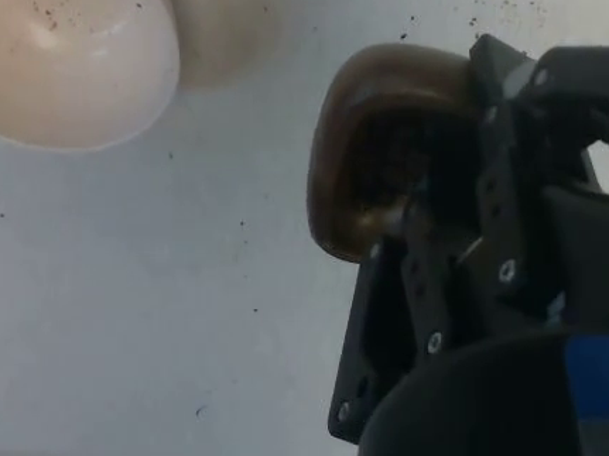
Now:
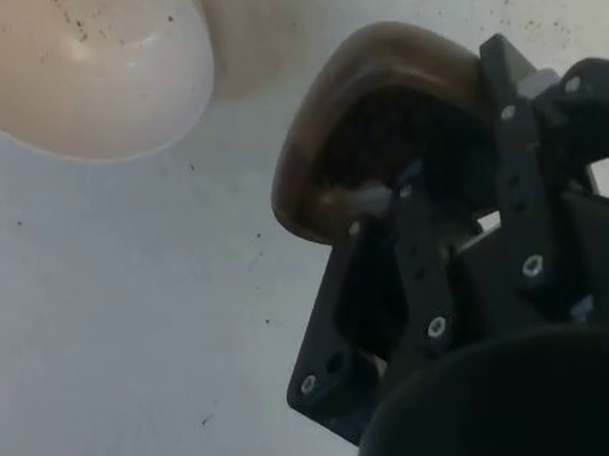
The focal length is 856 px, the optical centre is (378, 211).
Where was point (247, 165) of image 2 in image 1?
[226, 153]
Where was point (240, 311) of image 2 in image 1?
[227, 299]
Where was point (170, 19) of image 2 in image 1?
[138, 5]
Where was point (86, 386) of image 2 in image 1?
[78, 376]
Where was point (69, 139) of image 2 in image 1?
[40, 129]
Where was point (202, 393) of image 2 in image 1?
[194, 381]
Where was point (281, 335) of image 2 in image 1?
[270, 323]
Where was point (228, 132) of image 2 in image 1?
[204, 119]
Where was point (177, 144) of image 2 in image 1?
[154, 133]
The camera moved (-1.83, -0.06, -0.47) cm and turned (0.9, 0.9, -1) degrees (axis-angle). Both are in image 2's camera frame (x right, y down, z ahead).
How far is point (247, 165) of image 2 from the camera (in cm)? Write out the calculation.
In image 1: (226, 153)
Lens distortion: small
Without the rotation = (226, 153) rotated by (-0.9, -0.9, 1) degrees = (213, 164)
Shift in x = 213 - 247 = -34 px
Pixels from centre = 213 - 378 = -165 px
Depth = (focal length * move right - pixels from centre * move ahead) / shift = (856 * (-1.83) - (-165) * (-0.47)) / (-34) = (-1566.48 - 77.55) / (-34) = -1644.03 / (-34) = 48.4 cm
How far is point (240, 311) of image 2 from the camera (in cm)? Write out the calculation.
In image 1: (227, 299)
Lens distortion: small
Without the rotation = (227, 299) rotated by (-0.9, -0.9, 1) degrees = (211, 310)
Shift in x = 211 - 240 = -29 px
Pixels from centre = 211 - 378 = -167 px
Depth = (focal length * move right - pixels from centre * move ahead) / shift = (856 * (-1.83) - (-167) * (-0.47)) / (-29) = (-1566.48 - 78.49) / (-29) = -1644.97 / (-29) = 56.7 cm
